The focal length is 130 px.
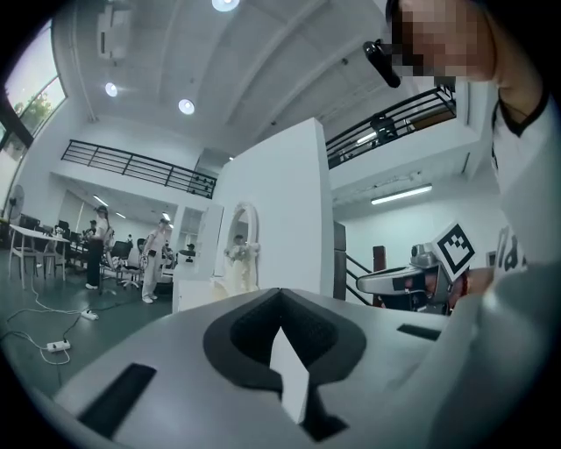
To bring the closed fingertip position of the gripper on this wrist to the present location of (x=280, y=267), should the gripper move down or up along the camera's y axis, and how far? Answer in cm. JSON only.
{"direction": "down", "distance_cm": 20.3}

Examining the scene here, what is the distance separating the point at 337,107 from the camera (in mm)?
3623

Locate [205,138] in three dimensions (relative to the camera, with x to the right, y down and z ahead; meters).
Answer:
(-2.906, -3.311, 4.184)

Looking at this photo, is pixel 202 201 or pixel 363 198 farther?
pixel 202 201

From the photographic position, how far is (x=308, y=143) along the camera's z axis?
82.5 cm

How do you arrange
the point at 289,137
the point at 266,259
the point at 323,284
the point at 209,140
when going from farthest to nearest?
the point at 209,140 → the point at 289,137 → the point at 266,259 → the point at 323,284

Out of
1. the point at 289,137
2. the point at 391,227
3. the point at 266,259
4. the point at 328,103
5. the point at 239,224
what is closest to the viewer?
the point at 266,259

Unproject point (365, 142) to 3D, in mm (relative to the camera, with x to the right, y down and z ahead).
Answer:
(1882, -1820, 2394)

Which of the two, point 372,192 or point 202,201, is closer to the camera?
point 372,192

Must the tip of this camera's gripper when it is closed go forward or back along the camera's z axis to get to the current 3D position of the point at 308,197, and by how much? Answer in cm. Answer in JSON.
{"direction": "forward", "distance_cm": 60.5}

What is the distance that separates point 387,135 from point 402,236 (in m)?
2.25

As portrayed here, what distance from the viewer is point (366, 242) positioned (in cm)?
307.9

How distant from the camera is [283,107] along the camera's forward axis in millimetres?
3701

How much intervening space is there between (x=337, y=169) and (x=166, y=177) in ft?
16.07

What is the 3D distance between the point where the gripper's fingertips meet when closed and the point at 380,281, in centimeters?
15.3

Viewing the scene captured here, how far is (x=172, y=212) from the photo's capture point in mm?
3662

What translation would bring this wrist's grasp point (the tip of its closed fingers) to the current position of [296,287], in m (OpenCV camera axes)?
(0.071, 0.266, 0.514)

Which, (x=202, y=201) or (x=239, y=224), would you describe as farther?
(x=202, y=201)

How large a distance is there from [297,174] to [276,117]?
4981mm

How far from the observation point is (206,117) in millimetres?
3541

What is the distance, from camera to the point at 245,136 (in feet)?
15.94

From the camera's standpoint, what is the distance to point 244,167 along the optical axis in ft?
6.06

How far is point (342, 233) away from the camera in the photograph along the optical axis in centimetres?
72.3

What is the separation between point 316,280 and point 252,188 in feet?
3.78

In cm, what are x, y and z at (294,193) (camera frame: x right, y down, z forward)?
(8.8, -19.1, 81.3)

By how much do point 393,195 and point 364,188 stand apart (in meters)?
0.87

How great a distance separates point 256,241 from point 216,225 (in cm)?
142.1
